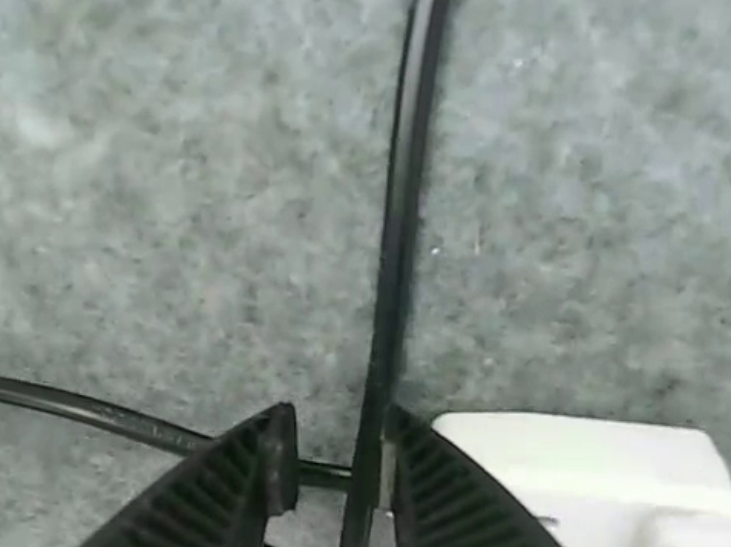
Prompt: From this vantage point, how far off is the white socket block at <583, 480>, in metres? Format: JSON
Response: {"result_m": 0.109}

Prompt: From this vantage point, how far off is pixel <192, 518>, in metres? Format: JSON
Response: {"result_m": 0.095}

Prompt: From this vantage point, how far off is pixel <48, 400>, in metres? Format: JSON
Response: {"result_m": 0.136}

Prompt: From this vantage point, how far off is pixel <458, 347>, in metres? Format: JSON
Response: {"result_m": 0.124}

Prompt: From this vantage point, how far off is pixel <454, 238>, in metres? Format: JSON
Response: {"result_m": 0.116}

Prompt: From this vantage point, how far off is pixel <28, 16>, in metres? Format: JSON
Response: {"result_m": 0.109}

